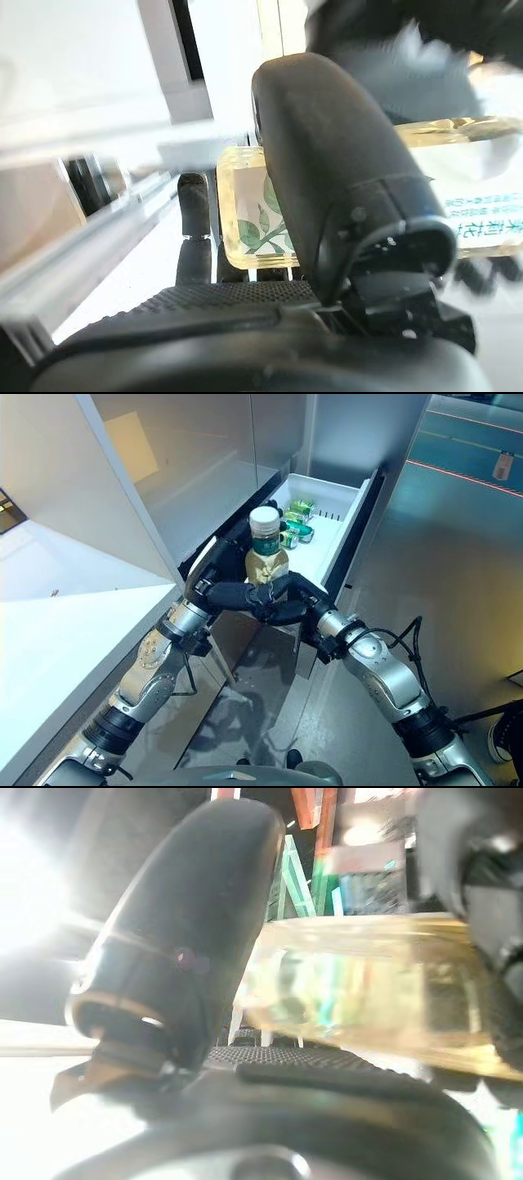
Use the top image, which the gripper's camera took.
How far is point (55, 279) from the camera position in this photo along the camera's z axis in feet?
0.811

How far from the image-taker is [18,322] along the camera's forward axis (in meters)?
0.201
